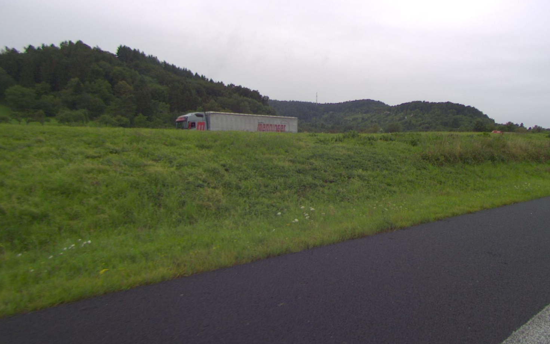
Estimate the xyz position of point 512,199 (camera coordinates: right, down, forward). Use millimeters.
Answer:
(7188, 794, 10842)

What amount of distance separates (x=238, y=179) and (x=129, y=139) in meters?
4.90

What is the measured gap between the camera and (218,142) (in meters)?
14.9

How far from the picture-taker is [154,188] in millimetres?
8609

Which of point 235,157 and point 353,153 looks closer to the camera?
point 235,157

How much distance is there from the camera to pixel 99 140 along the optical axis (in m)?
12.2

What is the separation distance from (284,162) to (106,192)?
574 centimetres

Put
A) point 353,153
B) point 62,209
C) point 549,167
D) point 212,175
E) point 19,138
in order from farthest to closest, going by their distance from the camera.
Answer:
point 549,167
point 353,153
point 19,138
point 212,175
point 62,209

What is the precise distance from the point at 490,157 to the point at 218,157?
16.1 m

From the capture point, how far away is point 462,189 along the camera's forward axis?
46.9ft

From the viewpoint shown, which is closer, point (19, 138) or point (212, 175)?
point (212, 175)

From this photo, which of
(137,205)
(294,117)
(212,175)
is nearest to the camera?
(137,205)

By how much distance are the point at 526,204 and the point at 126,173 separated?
10.8 m

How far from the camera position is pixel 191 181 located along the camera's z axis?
377 inches

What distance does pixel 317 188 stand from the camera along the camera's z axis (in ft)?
36.8

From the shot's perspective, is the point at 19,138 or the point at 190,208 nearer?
the point at 190,208

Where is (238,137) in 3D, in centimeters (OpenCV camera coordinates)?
(-165, -151, 1713)

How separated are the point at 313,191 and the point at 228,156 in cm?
332

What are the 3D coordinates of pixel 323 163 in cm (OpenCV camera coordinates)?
(175, -30, 1314)

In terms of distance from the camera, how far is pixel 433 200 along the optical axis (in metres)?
10.1

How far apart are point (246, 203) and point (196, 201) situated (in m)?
1.22

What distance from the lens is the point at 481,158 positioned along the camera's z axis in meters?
19.6

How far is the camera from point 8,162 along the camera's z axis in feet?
30.2
